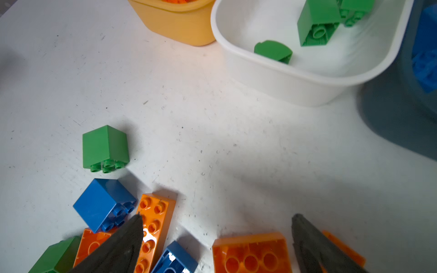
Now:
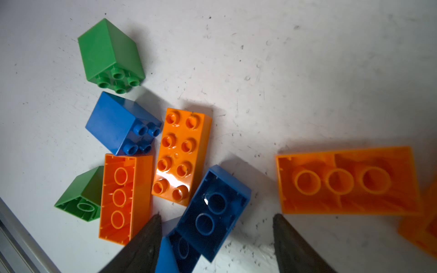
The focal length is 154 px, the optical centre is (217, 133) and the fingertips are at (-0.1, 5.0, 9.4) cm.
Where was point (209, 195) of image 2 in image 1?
[164, 270]
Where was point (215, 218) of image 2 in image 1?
out of view
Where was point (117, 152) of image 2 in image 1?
[96, 230]
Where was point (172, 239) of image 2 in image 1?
out of view
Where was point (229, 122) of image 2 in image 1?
[188, 205]
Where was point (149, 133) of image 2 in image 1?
[125, 211]
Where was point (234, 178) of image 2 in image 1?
[187, 253]
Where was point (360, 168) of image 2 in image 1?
[262, 253]
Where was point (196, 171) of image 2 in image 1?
[157, 248]
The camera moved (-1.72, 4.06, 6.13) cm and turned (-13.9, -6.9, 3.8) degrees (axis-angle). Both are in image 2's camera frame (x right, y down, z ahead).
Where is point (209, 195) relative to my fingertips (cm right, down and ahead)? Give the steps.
Match in image 1: (164, 270)
Lens distortion: small, but non-square pixels can throw off triangulation
Depth ≈ 10.2 cm
Right of the camera ≈ -0.5 cm
Down from the camera ≈ 3.9 cm
Offset = (right, down, depth) − fingertips = (-0.5, 3.9, 10.2) − (-0.1, 5.0, 9.4) = (-0.4, -1.1, 0.8) cm
Between the fingers? maybe
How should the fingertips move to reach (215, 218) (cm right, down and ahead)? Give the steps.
Match in image 1: out of view, so can't triangulate
Depth ≈ 10.1 cm
Right of the camera ≈ -0.2 cm
Down from the camera ≈ 5.2 cm
Offset = (right, down, depth) − fingertips = (-0.2, 5.2, 10.1) − (-0.1, 5.0, 9.4) = (-0.1, 0.2, 0.7) cm
Between the fingers? maybe
